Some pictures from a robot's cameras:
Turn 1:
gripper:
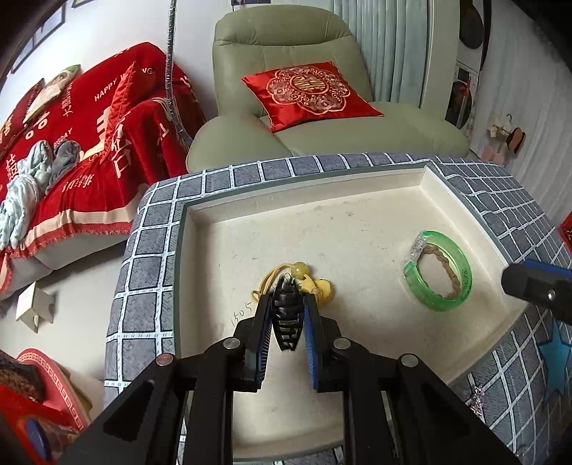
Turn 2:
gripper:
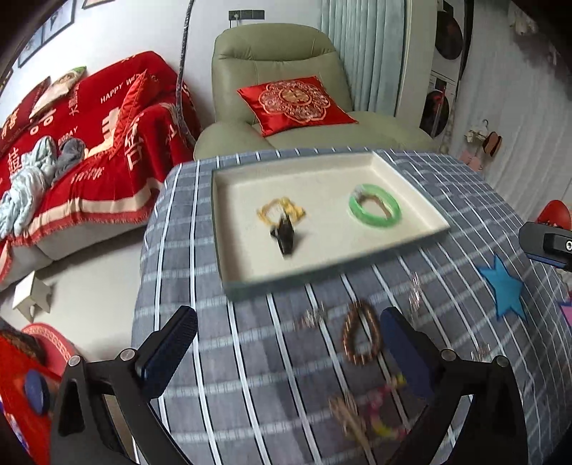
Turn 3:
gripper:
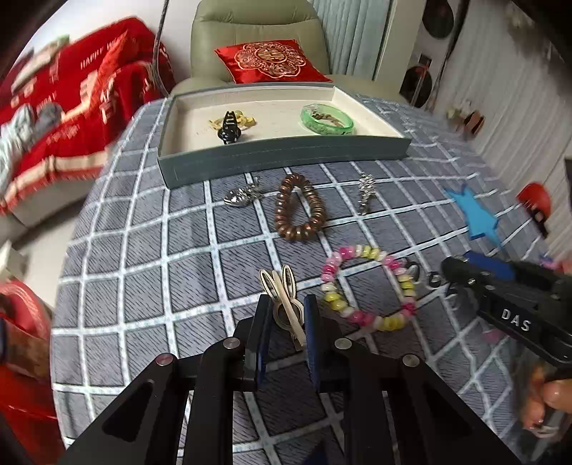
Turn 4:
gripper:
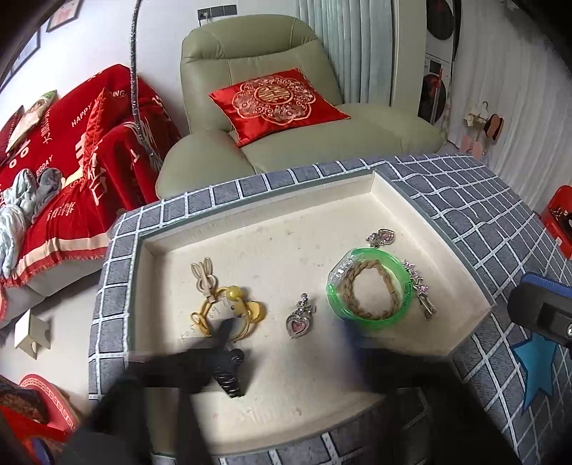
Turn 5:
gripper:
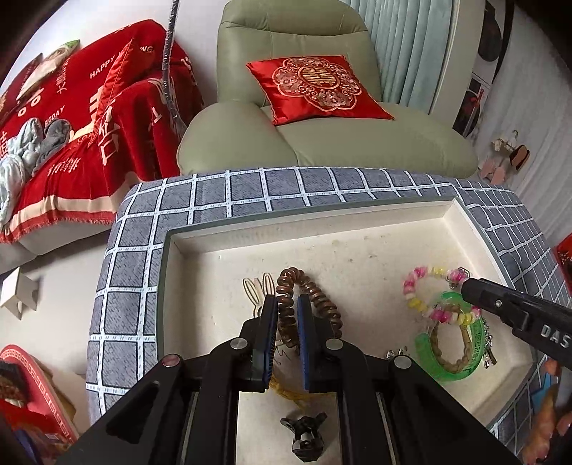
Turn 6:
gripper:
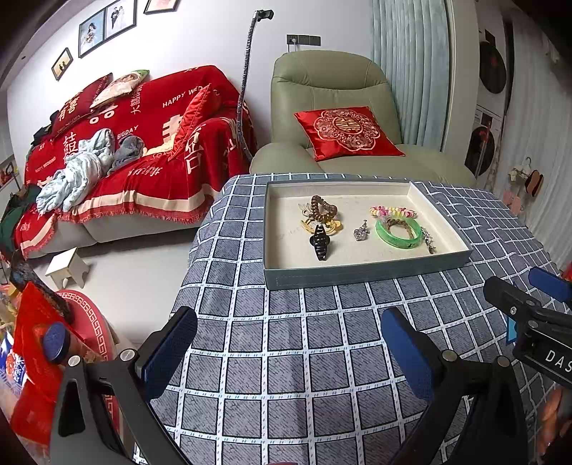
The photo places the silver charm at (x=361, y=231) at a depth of 30.5 cm.
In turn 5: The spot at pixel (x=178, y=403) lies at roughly 5.2 cm from the camera.
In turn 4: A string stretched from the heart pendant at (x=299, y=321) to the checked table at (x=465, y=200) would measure 31.0 cm.
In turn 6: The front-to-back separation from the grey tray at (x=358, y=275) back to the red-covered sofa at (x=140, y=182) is 57.6 cm.
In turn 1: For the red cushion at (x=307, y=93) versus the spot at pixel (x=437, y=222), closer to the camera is the spot at pixel (x=437, y=222).
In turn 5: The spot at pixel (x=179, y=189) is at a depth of 22.0 cm.
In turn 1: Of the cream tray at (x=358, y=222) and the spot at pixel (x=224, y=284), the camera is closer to the spot at pixel (x=224, y=284).
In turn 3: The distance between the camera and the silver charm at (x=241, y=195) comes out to 17.5 cm.
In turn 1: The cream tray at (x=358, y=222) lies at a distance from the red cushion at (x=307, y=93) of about 65.3 cm.
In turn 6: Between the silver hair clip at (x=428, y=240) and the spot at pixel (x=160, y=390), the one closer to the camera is the spot at pixel (x=160, y=390).
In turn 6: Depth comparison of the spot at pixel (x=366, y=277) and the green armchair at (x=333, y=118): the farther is the green armchair at (x=333, y=118).
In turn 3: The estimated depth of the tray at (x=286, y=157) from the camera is 20.0 cm.
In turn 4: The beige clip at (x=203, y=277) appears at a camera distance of 19.8 cm.
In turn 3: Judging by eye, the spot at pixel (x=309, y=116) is 24.3 cm from the camera.
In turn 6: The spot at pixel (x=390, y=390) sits 15.1 cm from the camera.
